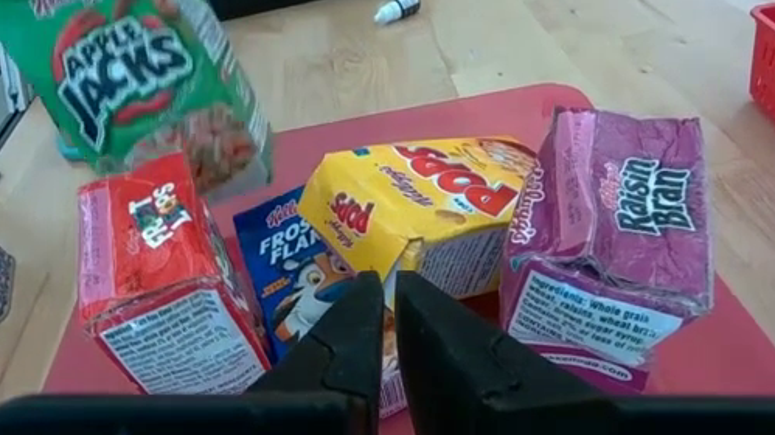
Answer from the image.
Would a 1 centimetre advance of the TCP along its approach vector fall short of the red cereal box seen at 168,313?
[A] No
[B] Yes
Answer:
B
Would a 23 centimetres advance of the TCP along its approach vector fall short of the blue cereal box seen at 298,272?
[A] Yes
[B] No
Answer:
B
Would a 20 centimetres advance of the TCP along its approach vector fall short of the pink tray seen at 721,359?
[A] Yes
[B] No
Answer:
B
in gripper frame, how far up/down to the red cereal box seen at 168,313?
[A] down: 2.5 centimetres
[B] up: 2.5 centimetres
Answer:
A
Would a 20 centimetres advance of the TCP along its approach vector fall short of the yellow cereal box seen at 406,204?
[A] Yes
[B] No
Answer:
B
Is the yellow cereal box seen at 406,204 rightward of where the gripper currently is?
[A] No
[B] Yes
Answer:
B
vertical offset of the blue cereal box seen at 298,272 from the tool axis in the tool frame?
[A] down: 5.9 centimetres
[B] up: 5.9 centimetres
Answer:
A
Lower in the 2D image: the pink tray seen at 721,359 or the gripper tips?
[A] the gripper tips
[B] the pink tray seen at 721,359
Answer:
B
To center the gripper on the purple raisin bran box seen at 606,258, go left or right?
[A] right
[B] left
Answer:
A
